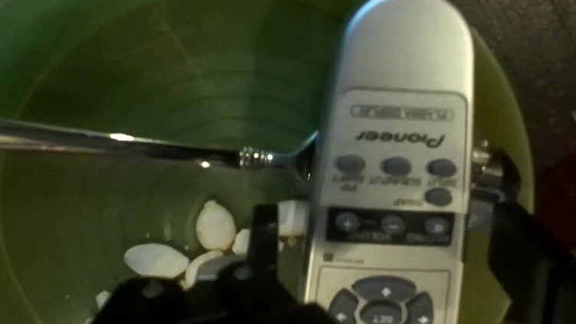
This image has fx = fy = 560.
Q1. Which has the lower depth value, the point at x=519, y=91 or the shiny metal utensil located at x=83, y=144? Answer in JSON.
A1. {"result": "shiny metal utensil located at x=83, y=144"}

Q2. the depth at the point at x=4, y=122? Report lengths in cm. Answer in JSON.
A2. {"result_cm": 15}

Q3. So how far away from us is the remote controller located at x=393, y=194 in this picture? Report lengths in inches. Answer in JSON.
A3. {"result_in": 6}

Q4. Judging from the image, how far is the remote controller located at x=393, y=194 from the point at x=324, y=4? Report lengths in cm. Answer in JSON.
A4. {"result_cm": 6}

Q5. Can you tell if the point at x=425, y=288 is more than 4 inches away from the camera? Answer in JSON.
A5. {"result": true}

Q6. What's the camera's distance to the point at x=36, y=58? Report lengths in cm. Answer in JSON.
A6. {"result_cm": 16}

